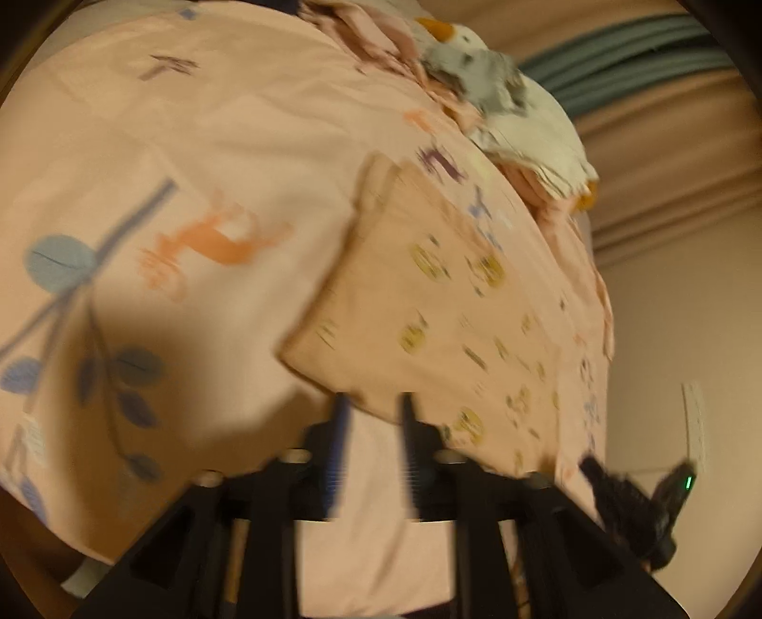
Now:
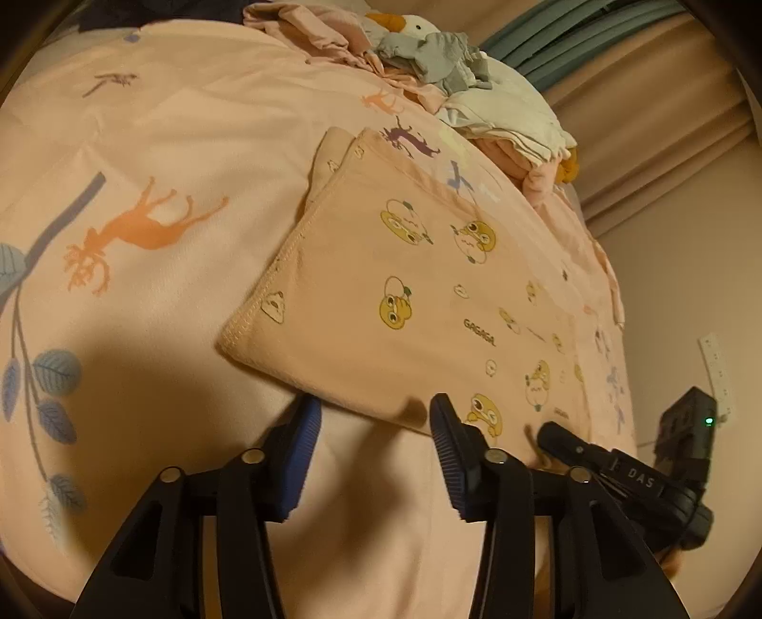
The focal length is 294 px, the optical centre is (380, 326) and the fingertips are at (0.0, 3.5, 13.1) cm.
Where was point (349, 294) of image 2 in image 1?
[381, 322]
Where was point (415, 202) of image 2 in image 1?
[440, 236]
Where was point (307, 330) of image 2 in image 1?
[350, 351]
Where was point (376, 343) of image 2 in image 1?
[393, 362]
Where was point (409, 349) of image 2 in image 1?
[417, 369]
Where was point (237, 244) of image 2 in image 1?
[296, 268]
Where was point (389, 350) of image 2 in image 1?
[402, 369]
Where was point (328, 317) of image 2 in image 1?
[365, 341]
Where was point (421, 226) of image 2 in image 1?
[442, 261]
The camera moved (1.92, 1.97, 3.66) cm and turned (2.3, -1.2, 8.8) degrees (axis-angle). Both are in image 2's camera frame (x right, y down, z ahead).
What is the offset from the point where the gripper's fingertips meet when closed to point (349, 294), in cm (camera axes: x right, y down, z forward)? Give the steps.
Match in image 1: (381, 322)
Lens distortion: small
Without the rotation = (381, 322) rotated by (-2.3, 1.2, -8.8) degrees = (387, 333)
Parallax in y = 333 - 294 = 39 px
Pixels from centre = 333 - 326 = 7 px
Depth = (focal length × move down - pixels from centre × move ahead) / parallax = (294 × 1.97 - 7 × 3.66) / 39 = (579.18 - 25.62) / 39 = 553.56 / 39 = 14.2 cm
Right of the camera = (x - centre x) × depth / focal length = (349 - 380) × 14.2 / 294 = -1.5 cm
Down from the camera = (y - centre y) × depth / focal length = (294 - 326) × 14.2 / 294 = -1.5 cm
Offset = (right, down, depth) - fingertips = (-1.5, -1.5, 14.2) - (0.0, 3.5, 13.1) = (-1.5, -5.0, 1.1) cm
Is that point where the fingertips would close? no
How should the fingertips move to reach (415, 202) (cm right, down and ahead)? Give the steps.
Match in image 1: (440, 236)
Lens distortion: too large to triangulate
Depth by eye ≈ 20.8 cm
Right of the camera ≈ 2.7 cm
Down from the camera ≈ -9.4 cm
Offset = (right, down, depth) - fingertips = (2.7, -9.4, 20.8) - (0.0, 3.5, 13.1) = (2.7, -12.9, 7.7) cm
Is that point where the fingertips would close? no
